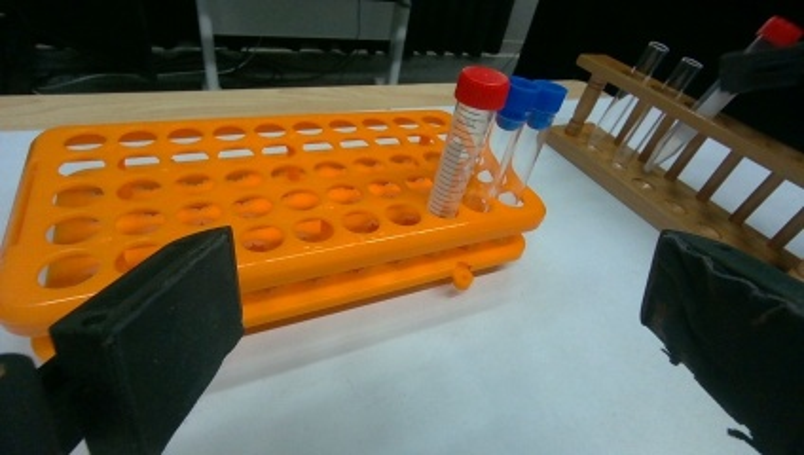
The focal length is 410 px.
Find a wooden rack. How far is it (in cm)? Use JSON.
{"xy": [677, 207], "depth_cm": 33.2}
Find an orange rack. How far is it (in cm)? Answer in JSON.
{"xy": [313, 182], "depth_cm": 21.1}
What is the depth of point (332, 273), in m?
0.185
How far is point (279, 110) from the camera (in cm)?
39.9
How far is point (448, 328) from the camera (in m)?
0.217
